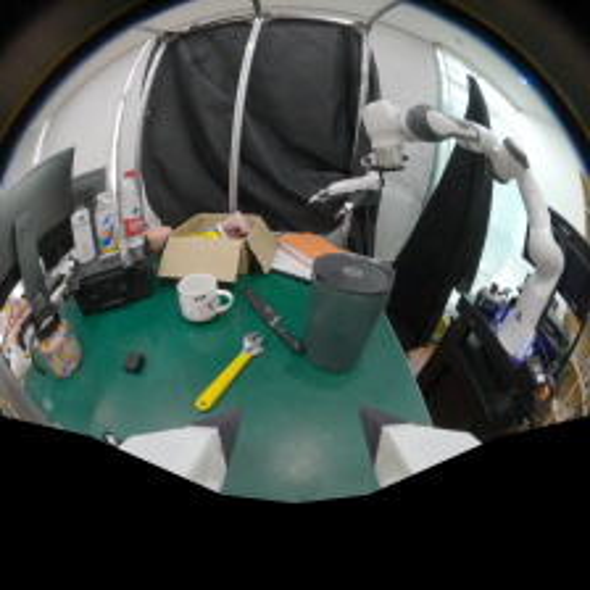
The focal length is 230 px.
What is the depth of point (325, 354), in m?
0.389
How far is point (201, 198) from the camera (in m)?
0.915
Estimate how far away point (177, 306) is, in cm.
53.0
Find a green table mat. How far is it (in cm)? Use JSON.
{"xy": [159, 396], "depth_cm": 31.9}
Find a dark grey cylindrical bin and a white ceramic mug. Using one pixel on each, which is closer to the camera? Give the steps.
Dark grey cylindrical bin: pixel (348, 312), depth ≈ 33.1 cm
White ceramic mug: pixel (201, 298), depth ≈ 44.2 cm
Comparison: 33.1 < 44.2
Closer: dark grey cylindrical bin
